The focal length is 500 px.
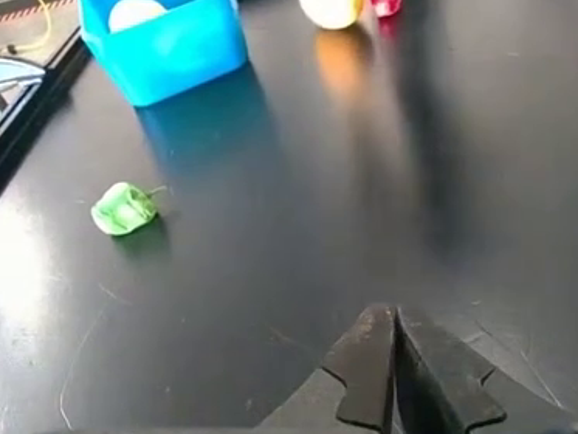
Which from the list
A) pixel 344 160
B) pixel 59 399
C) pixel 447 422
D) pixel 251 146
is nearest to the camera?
pixel 447 422

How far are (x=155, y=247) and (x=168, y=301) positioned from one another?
4.6 cm

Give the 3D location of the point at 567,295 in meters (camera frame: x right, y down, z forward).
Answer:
(0.115, 0.032, 0.193)

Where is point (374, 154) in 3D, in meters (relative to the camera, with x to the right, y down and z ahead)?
(0.052, -0.038, 0.302)

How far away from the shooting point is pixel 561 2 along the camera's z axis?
1.213ft

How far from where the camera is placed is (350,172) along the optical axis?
295mm

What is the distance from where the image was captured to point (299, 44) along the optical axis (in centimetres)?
44.3

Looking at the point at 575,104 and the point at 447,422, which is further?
the point at 575,104

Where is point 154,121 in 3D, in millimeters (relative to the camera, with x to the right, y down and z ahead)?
(-104, -74, 415)

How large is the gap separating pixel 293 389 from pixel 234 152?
18.9 cm

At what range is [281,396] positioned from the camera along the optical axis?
20.2cm

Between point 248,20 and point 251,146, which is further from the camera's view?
point 248,20

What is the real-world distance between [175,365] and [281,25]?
1.169ft

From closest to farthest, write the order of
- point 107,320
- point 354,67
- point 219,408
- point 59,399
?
1. point 219,408
2. point 59,399
3. point 107,320
4. point 354,67

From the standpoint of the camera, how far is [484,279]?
21.2 centimetres

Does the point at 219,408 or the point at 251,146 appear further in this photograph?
the point at 251,146

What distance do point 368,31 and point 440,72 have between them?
103 mm

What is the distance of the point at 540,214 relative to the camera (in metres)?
0.229

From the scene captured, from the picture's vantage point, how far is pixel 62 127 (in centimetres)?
45.4

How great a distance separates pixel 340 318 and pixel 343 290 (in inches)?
0.62

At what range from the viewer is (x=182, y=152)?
0.369m

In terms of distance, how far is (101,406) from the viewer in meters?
0.227

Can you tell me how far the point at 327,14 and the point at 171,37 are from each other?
132 mm
